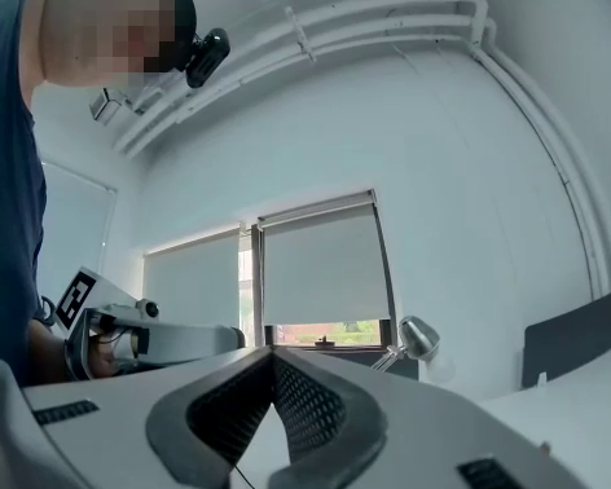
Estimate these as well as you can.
depth check: the surface at [407, 184] beyond the surface at [330, 282]? Yes or no?
Answer: No
How far away does the surface at [194, 212] sit from the point where this was shot? Measure in meters.
Answer: 1.296 metres
Let me know the depth of the surface at [109, 210]. Measure in meters.
Answer: 1.350 metres
